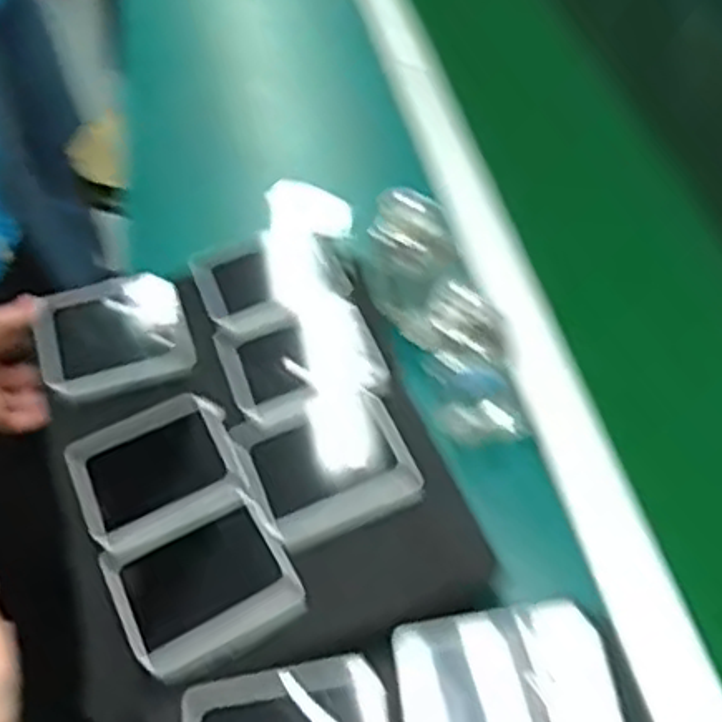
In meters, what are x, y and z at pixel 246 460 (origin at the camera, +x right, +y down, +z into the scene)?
(-0.077, 0.067, 0.657)

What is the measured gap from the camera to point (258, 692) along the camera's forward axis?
0.516 metres

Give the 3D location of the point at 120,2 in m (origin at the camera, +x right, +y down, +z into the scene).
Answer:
(-0.391, -0.582, 1.542)

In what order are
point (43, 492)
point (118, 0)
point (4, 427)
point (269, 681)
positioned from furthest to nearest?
1. point (118, 0)
2. point (43, 492)
3. point (4, 427)
4. point (269, 681)

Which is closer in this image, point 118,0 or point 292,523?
point 292,523

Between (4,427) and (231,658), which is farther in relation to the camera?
(4,427)

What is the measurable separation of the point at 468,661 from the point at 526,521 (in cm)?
17.4

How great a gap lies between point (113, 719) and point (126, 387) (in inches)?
9.52

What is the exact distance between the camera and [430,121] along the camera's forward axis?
3.265 ft

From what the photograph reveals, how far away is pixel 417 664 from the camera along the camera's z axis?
0.507m

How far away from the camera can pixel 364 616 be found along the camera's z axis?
59.5cm

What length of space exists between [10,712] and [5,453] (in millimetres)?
544

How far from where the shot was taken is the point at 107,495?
68.3 centimetres

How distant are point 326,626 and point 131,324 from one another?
0.314m

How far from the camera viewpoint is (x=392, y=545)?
614mm

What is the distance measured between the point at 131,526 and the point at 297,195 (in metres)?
0.565

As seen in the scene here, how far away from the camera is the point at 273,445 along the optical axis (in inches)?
26.19

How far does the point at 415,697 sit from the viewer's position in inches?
19.73

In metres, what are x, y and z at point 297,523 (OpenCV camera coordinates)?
(-0.040, 0.102, 0.619)

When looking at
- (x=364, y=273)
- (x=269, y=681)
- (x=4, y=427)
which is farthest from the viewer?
(x=364, y=273)

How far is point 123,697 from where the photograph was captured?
1.908ft

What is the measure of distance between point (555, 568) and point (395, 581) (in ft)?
0.363

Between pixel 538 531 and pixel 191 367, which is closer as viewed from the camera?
pixel 538 531
